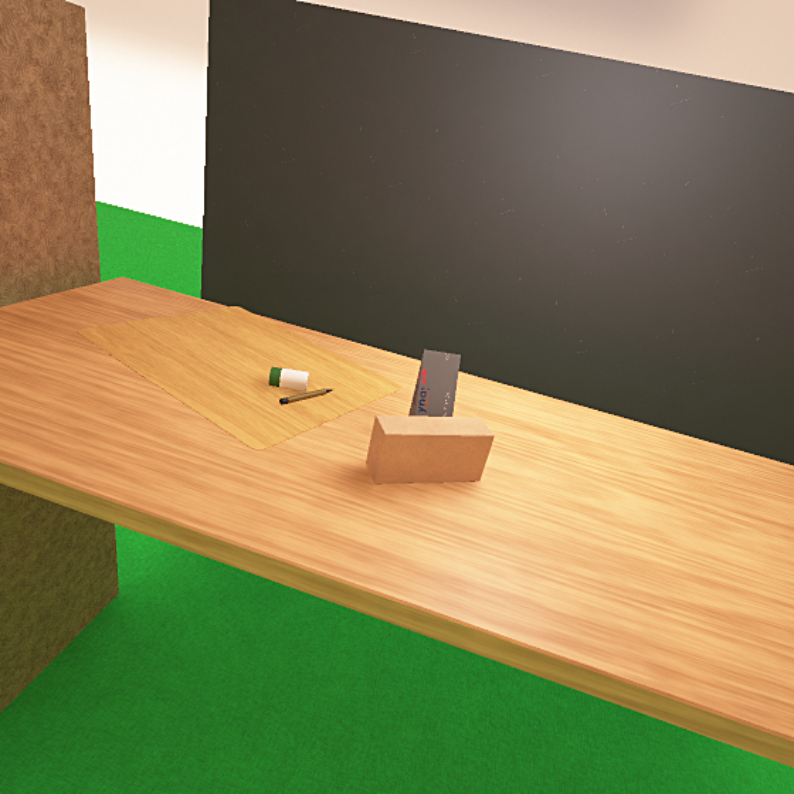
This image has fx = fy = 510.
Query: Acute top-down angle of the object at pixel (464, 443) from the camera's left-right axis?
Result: Around 17 deg.
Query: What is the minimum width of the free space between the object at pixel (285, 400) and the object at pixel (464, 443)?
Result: Around 14.8 centimeters.
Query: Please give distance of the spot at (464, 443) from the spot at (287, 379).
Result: Around 26.5 centimeters.
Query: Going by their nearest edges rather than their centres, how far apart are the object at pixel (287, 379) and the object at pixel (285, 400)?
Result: Around 0.8 centimeters.
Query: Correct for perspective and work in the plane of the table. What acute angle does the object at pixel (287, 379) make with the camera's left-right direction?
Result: Around 3 deg.
